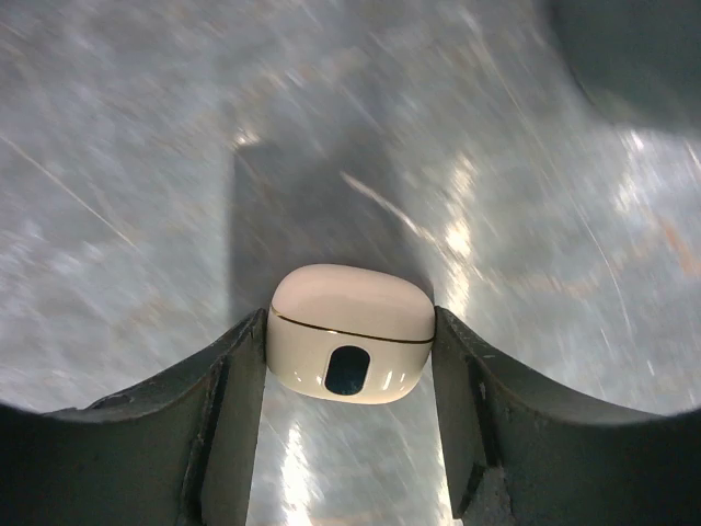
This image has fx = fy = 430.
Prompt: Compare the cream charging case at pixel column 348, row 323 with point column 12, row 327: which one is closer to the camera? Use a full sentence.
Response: Of the two, the cream charging case at pixel column 348, row 323 and point column 12, row 327, the one nearest the camera is the cream charging case at pixel column 348, row 323.

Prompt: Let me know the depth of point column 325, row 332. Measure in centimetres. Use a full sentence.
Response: Looking through the camera, point column 325, row 332 is about 12.6 cm away.

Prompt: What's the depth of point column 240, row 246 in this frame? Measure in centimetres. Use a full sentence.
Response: Point column 240, row 246 has a depth from the camera of 14.2 cm.

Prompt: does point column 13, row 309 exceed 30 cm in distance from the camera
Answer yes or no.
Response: No

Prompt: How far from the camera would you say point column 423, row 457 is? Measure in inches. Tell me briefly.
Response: Point column 423, row 457 sits 7.1 in from the camera.

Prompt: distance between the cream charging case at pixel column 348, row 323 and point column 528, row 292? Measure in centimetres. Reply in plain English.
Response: Straight-line distance, the cream charging case at pixel column 348, row 323 to point column 528, row 292: 7.1 cm.

